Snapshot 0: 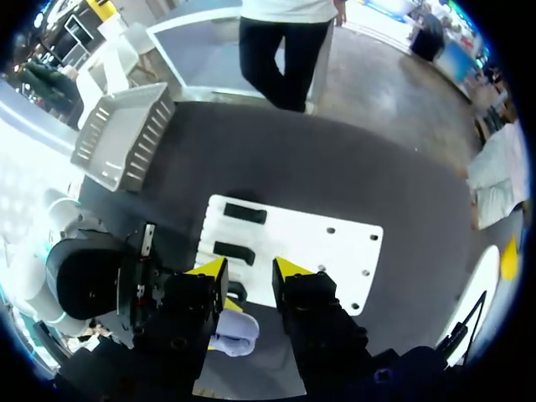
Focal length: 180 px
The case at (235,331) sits 8 cm from the camera.
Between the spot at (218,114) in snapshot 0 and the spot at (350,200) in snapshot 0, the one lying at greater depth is the spot at (218,114) in snapshot 0.
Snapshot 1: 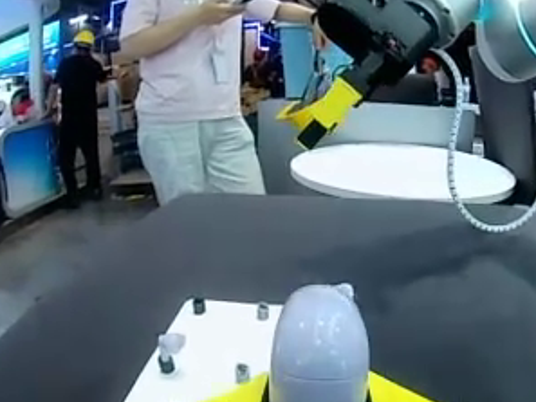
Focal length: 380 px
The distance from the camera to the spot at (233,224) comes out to 56 cm.
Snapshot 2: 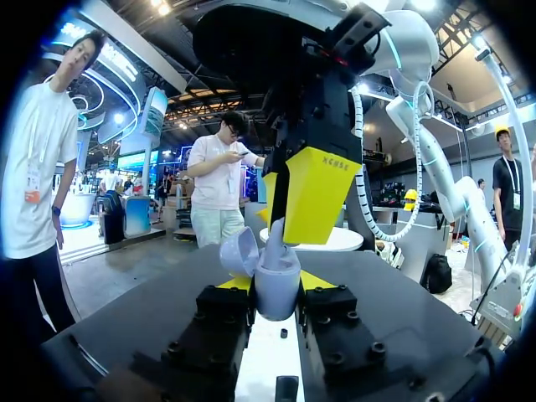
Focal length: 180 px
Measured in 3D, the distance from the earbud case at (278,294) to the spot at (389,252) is 146 cm.
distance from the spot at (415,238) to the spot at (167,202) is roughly 459 cm
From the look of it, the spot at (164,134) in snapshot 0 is 33 cm from the camera.
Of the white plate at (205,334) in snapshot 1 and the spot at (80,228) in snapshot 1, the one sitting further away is the spot at (80,228) in snapshot 1.
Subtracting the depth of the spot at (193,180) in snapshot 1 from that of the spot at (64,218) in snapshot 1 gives 168 cm.
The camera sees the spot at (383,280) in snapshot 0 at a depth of 22 cm.
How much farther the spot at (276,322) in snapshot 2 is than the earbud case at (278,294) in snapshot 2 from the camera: 15 cm.
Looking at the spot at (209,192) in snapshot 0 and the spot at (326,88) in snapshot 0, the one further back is the spot at (326,88) in snapshot 0.
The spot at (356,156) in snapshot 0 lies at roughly 27 cm from the camera.
